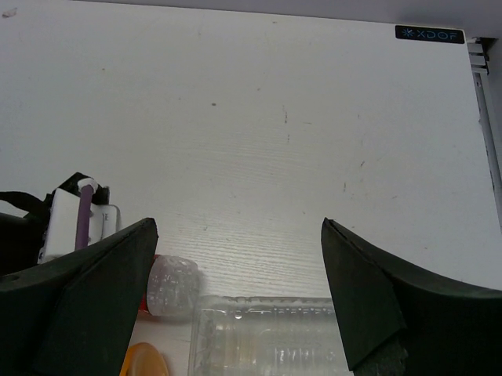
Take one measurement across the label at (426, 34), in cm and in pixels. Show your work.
Actual size ~ 10.9 cm
Edges: (396, 32), (464, 37)
Size in the image = sqrt((464 - 396)**2 + (37 - 32)**2) = 68 px
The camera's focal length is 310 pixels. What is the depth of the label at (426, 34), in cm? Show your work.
Depth = focal length * actual size / size in the image = 310 * 10.9 / 68 = 49.7 cm
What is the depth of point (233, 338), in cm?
33.0
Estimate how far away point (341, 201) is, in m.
0.391
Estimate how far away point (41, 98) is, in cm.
48.9
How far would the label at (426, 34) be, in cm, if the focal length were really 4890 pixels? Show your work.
Depth = focal length * actual size / size in the image = 4890 * 10.9 / 68 = 783.8 cm
